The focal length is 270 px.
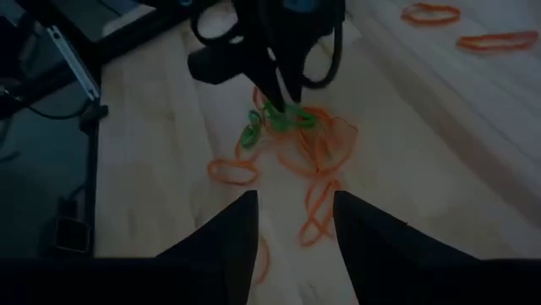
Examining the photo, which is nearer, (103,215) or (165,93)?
(103,215)

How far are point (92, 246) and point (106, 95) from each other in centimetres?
32.0

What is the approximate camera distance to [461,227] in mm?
247

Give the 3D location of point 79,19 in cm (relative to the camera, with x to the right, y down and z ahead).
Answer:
(-39.8, -27.7, 56.3)

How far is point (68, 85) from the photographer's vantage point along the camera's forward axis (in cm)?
61.7

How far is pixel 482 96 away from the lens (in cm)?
30.4

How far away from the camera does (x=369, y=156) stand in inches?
12.18

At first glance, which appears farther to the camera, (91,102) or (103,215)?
(91,102)

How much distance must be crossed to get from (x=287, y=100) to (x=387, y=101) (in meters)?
0.129

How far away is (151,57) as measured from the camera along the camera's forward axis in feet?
1.867

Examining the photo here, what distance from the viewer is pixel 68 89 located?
610mm

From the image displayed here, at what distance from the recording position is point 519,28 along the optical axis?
0.333m

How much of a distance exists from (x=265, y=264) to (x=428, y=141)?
0.715ft

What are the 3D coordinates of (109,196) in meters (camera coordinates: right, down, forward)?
(-0.239, 0.063, 0.403)

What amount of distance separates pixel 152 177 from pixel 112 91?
26.6cm

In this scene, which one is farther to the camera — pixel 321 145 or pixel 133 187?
pixel 133 187

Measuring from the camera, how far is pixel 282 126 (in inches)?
14.50
